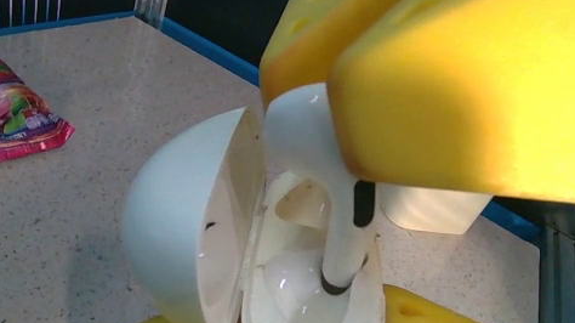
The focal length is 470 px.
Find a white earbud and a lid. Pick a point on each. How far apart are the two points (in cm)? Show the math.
White earbud: pixel (299, 122), depth ≈ 6.0 cm
Lid: pixel (193, 200), depth ≈ 5.9 cm
Difference in the image plane ≈ 1.7 cm
Depth difference = 6.0 - 5.9 = 0.1 cm
Total distance = sqrt(difference in the image plane^2 + depth difference^2) = sqrt(1.7^2 + 0.1^2) = 1.7 cm
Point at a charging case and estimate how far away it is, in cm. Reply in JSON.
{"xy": [226, 251], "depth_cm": 6.4}
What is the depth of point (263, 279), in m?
0.066
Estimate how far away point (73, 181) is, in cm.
42.5
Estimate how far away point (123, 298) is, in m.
0.346
